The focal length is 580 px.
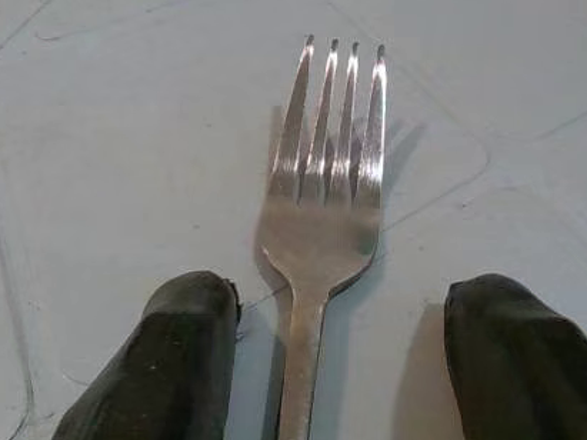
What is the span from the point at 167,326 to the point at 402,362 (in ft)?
0.145

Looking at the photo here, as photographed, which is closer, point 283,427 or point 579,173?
point 283,427

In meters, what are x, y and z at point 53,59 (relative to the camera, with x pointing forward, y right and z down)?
(0.164, -0.067, -0.045)

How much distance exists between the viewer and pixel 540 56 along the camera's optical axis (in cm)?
17.8

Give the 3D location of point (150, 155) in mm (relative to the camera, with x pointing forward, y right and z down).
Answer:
(139, -34, -15)

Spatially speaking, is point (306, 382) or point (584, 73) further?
point (584, 73)

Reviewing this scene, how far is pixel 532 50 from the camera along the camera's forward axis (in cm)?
17.9

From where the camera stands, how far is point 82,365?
10.0 cm

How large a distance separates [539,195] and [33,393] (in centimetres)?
11.5

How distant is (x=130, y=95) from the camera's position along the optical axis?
154 millimetres

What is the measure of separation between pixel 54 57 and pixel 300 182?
8.4 cm

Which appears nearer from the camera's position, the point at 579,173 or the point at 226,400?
the point at 226,400

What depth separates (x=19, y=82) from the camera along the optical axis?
155mm

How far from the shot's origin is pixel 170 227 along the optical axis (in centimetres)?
12.3

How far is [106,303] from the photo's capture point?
109mm

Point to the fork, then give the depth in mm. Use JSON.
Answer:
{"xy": [316, 232], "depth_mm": 124}

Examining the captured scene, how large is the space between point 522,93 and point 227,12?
0.302 ft

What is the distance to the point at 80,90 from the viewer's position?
155 millimetres
